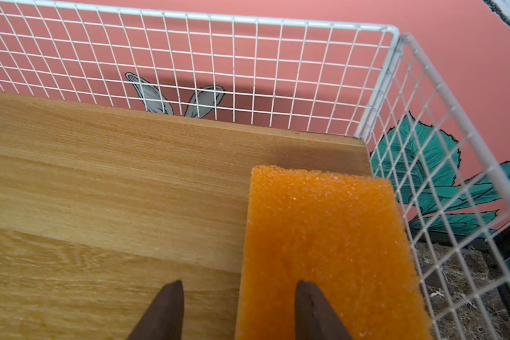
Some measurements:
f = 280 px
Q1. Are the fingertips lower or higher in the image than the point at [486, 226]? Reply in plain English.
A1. The fingertips are lower in the image.

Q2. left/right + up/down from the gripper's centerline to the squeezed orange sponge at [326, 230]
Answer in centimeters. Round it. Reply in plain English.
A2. Aligning the claw with the squeezed orange sponge at [326, 230] in the gripper's frame takes 4 centimetres right and 0 centimetres up.

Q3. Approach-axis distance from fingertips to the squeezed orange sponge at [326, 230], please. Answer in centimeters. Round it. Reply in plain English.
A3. The remaining forward travel before the fingers are even with the squeezed orange sponge at [326, 230] is 3 centimetres.

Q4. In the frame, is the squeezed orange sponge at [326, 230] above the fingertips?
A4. Yes.

